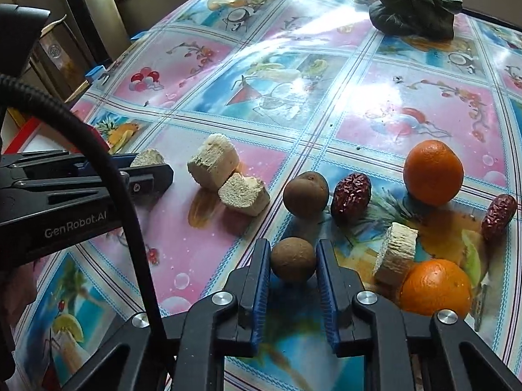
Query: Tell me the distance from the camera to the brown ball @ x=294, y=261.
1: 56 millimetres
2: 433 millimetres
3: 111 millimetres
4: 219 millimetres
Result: 3
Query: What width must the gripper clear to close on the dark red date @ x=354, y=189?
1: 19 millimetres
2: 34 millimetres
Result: 1
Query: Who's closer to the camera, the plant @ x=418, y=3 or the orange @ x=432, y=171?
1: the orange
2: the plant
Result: 1
